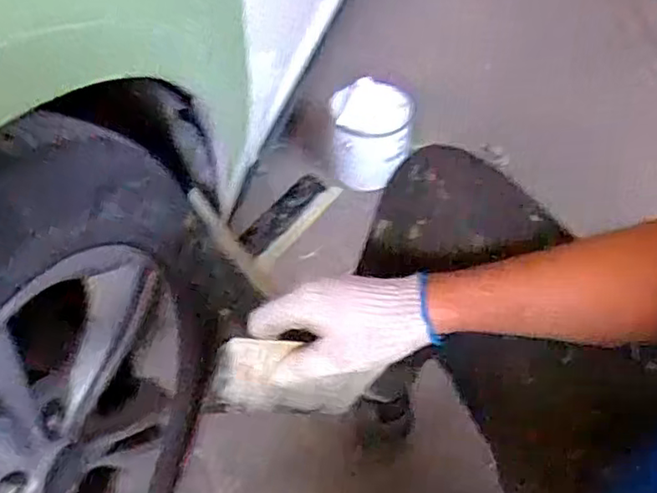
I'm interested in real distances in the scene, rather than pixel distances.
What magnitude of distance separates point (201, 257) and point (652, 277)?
45.0 cm

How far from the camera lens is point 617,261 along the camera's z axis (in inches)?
16.94

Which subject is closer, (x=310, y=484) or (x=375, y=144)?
(x=310, y=484)

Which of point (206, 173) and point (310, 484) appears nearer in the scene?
point (206, 173)

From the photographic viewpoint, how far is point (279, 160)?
3.760 feet

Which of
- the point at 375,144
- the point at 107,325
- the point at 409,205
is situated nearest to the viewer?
the point at 409,205

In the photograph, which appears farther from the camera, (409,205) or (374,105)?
(374,105)

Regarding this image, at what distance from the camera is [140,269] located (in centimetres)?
60.2

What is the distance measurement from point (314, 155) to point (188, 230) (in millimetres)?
530

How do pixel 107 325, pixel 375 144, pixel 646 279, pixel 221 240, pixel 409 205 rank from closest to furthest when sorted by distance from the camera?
1. pixel 646 279
2. pixel 409 205
3. pixel 107 325
4. pixel 221 240
5. pixel 375 144

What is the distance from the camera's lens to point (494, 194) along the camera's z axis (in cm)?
52.8

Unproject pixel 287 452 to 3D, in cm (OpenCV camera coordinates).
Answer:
(-5.6, 28.3, 84.5)

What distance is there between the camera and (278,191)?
1.162 m

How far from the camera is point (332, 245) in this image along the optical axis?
1.170 meters

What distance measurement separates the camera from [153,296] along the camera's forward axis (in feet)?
2.147

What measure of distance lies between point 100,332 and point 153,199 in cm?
13.6

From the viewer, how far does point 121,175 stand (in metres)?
0.546

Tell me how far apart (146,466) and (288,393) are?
13.98 inches

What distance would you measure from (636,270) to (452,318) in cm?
12.9

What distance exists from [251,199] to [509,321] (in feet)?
2.518

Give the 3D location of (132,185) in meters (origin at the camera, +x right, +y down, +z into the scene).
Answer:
(-0.178, -0.055, 0.558)

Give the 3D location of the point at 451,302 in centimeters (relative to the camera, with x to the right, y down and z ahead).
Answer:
(8.7, 3.9, 43.5)

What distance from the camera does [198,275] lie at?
0.694 m
